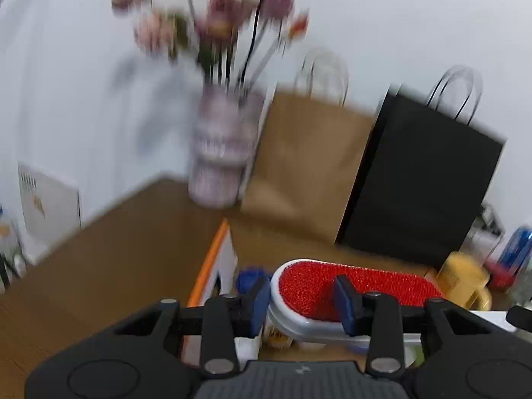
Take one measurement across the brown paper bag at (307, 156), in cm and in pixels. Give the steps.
Real span: about 25.8 cm
Edge pixels: (285, 225), (325, 102)
Span in the image = sqrt((325 - 285)^2 + (225 - 102)^2) = 129 px
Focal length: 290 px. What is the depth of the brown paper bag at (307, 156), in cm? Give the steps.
Distance = focal length * real span / span in the image = 290 * 25.8 / 129 = 58.0 cm
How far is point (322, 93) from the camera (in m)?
0.558
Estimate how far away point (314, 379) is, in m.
0.055
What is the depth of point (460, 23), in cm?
46.0
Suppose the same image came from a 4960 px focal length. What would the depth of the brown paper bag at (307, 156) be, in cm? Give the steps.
Distance = focal length * real span / span in the image = 4960 * 25.8 / 129 = 992.0 cm
